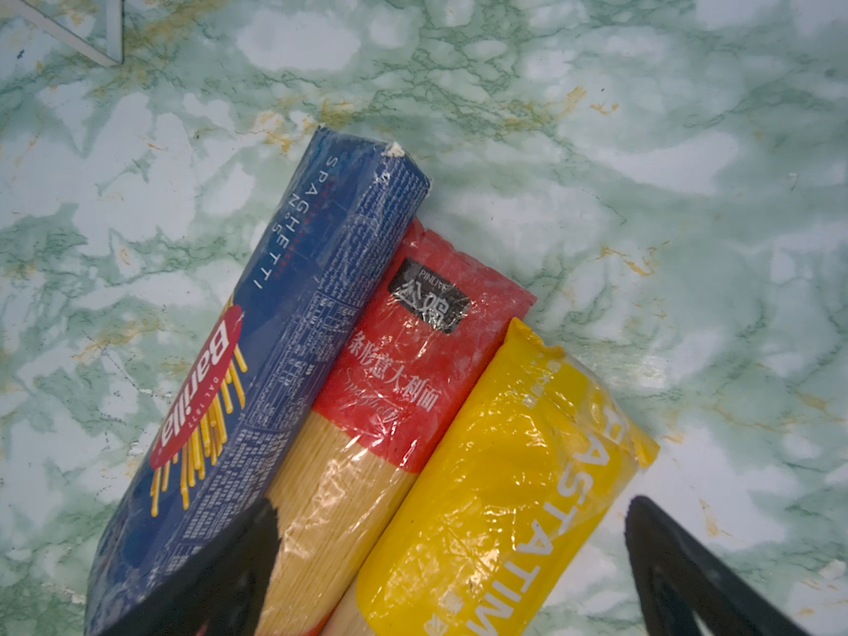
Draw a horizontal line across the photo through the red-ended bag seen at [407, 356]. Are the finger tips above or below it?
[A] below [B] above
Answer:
A
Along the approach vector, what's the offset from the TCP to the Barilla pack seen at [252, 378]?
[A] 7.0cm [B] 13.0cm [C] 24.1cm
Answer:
A
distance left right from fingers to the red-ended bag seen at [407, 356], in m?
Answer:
Left by 0.018m
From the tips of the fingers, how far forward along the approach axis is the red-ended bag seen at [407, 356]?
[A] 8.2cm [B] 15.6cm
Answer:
A
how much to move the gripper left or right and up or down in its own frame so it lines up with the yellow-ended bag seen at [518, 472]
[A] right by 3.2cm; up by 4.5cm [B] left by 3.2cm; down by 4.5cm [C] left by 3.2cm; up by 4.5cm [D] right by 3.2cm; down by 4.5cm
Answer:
D
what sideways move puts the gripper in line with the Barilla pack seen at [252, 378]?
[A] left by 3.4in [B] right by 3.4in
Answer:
A
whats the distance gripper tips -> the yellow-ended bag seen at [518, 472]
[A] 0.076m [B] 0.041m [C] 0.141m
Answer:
A
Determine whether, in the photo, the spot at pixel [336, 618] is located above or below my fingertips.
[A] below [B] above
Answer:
A
